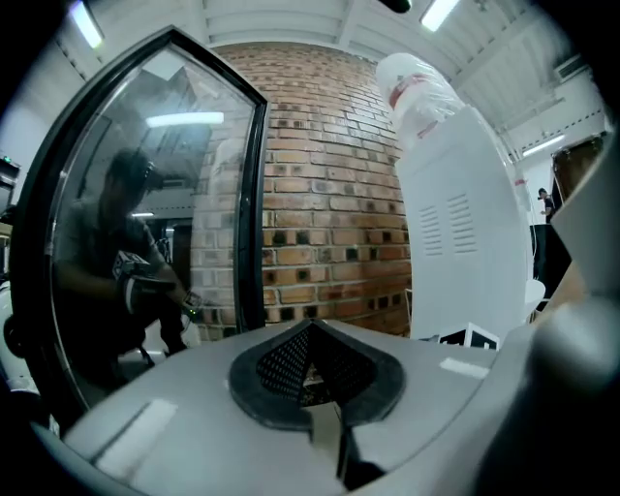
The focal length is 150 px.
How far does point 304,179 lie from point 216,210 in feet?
1.031

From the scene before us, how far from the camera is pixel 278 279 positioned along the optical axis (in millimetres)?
438

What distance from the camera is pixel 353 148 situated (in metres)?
0.537

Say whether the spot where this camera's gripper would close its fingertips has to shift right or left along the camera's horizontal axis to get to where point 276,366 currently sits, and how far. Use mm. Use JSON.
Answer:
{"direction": "left", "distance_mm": 25}

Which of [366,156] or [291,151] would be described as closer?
[291,151]

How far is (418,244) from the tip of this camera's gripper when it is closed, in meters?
0.357

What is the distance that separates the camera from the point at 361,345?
6.7 cm

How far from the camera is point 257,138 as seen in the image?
30.5 centimetres

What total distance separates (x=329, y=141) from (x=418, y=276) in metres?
0.580

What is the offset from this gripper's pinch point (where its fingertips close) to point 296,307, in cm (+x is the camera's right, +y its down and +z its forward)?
(-4.5, 13.7, 32.8)

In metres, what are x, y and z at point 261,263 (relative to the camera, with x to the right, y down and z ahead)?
(-0.094, 0.031, 0.279)

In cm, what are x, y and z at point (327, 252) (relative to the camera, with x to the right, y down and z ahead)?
(6.3, 1.7, 47.3)

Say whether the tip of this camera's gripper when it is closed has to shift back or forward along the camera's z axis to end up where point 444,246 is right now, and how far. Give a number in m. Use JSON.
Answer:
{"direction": "forward", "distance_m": 0.146}

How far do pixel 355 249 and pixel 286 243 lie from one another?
0.768 ft

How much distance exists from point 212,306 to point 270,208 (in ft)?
1.219

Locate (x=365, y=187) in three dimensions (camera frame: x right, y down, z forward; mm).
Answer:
(221, -233, 524)

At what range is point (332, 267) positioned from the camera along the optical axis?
1.546ft

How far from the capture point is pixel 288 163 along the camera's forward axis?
1.580 ft

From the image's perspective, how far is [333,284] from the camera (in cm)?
46.6

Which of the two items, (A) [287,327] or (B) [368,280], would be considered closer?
(A) [287,327]

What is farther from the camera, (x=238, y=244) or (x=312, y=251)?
(x=312, y=251)

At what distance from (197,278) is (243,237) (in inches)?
11.38

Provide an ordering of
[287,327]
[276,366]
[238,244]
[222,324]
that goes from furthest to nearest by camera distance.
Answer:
[222,324] → [238,244] → [287,327] → [276,366]

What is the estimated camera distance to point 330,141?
520 millimetres

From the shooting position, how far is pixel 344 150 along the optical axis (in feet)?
1.726

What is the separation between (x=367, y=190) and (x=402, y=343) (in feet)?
1.853

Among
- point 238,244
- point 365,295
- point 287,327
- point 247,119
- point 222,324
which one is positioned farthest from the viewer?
point 365,295
